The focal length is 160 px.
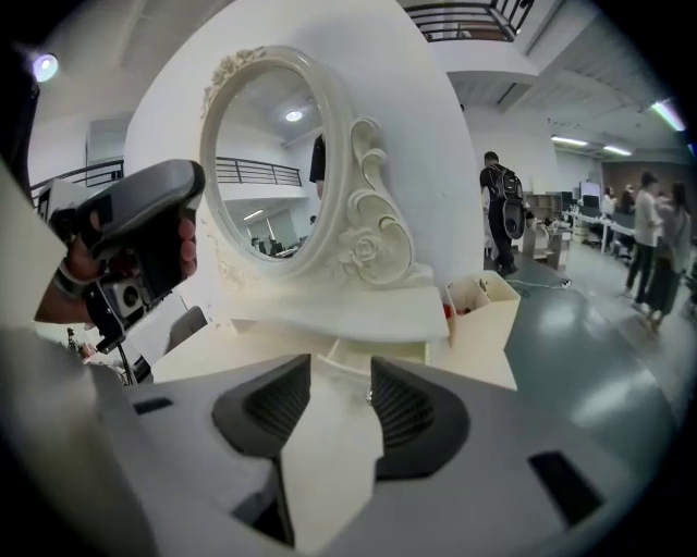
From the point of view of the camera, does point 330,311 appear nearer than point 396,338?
No

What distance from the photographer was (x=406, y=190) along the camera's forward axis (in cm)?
25.7

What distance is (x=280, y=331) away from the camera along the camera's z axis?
448 millimetres

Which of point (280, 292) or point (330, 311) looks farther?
point (280, 292)

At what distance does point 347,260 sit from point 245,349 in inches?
14.86

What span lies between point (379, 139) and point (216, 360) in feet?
2.166

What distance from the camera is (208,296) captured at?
2.502ft

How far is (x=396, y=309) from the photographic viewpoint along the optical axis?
262mm

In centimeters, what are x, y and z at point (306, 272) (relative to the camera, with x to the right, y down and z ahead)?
(-9.3, -1.3, 39.5)

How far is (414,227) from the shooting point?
0.916 ft

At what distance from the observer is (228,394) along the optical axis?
0.145 ft

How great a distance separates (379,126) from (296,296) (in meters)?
0.411

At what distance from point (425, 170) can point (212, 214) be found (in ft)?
1.979

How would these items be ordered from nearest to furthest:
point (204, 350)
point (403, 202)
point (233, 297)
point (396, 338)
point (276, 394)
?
point (276, 394) < point (396, 338) < point (403, 202) < point (204, 350) < point (233, 297)

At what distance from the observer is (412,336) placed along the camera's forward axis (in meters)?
0.204

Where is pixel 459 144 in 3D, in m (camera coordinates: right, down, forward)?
(0.200, -0.235, 0.205)

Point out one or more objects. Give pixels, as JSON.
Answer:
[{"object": "small knob", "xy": [368, 399]}, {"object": "box", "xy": [478, 304]}, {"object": "drawer", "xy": [381, 350]}]

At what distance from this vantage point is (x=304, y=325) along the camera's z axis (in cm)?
29.2
